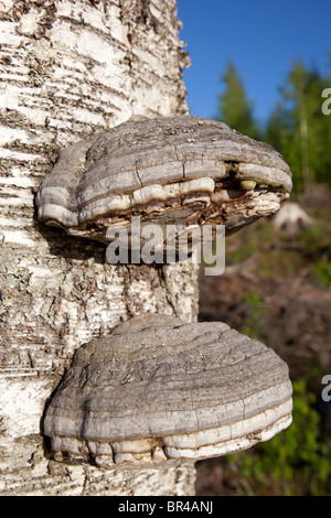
> I want to know how far the lower bracket fungus @ column 167, row 395 is from the camera. Round it.
18 inches.
> does the fungus cap @ column 162, row 177 sit further than 10 inches away from the lens
Return a boolean.
True
> What distance separates the spot at pixel column 173, row 353 from the camera? Round it.
19 inches.
> I want to know how far the spot at pixel column 3, row 245 is from the camera. Round it.
20 inches.
> Report the depth value at the spot at pixel column 59, row 268. Round it.
21 inches.
> Estimate the real-world distance between the fungus cap @ column 162, row 177 and the lower bracket fungus @ column 167, row 395. Round it.
6 inches.
> What's the depth to the spot at pixel column 84, row 227? Round it.
19 inches.
